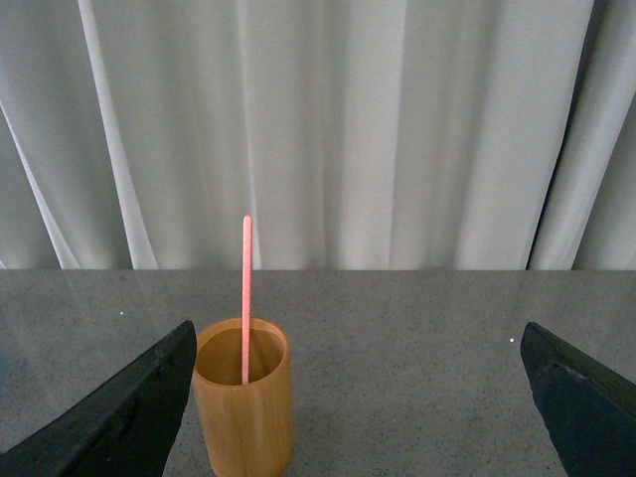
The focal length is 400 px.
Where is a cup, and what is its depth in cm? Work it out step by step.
Pixel: (245, 417)
Edges: (196, 400), (291, 395)
Apparent span = √((291 − 196)² + (400 − 395)²) = 95 px
Actual span ≈ 7.6 cm
Depth = focal length × actual span ÷ apparent span = 400 × 7.6 ÷ 95 = 32.0 cm
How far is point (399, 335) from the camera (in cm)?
52.0
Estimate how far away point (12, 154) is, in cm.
58.5
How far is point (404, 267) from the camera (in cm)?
66.4
